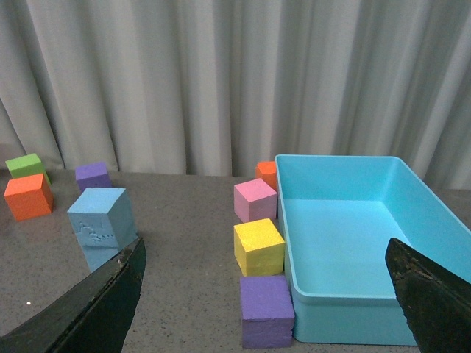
Please report the distance between the fingertips and the block at pixel (267, 310). Measure in m. Leave out the unit. -> 0.261
